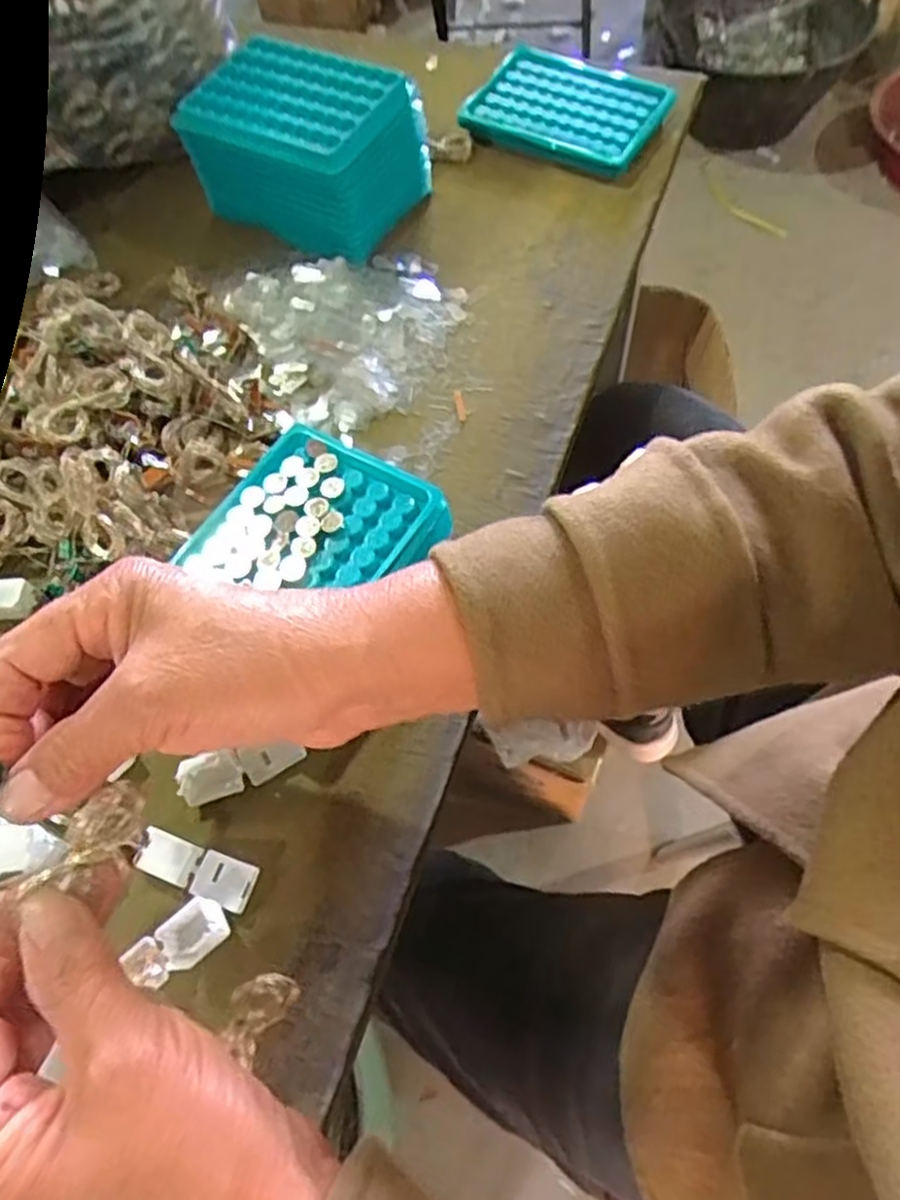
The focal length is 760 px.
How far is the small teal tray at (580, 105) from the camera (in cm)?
56.0
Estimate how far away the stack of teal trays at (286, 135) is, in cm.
49.8
